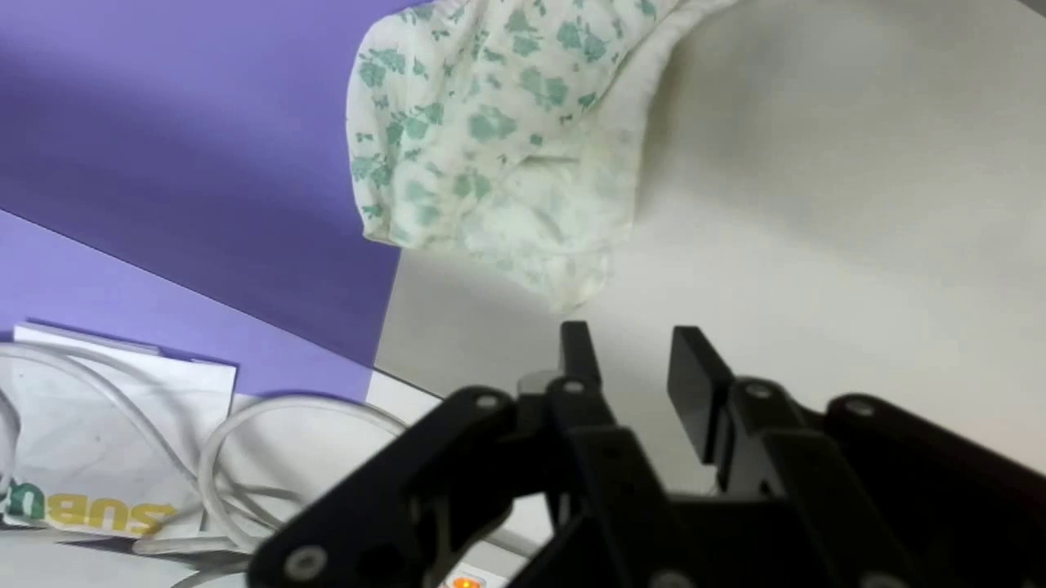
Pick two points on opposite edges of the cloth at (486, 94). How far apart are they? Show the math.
Real size ~ 18.2 cm
Endpoints: (360, 48), (640, 152)
Size in the image = sqrt((640 - 360)**2 + (152 - 48)**2) = 299 px
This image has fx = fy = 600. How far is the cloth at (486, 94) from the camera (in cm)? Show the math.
Distance = focal length * real size / size in the image = 600 * 18.2 / 299 = 36.5 cm
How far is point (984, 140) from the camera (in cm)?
42.1
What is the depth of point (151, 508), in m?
0.425
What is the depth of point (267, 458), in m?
0.436
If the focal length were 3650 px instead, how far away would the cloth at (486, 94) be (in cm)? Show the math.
Distance = focal length * real size / size in the image = 3650 * 18.2 / 299 = 222.2 cm
